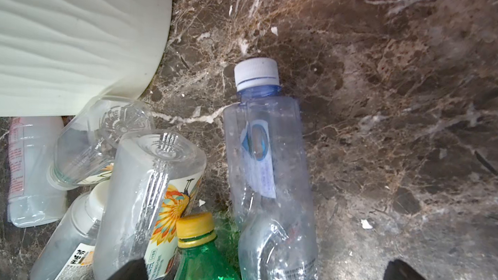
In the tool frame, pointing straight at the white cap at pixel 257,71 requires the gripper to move up.
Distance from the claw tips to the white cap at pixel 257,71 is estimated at 11.3 centimeters.
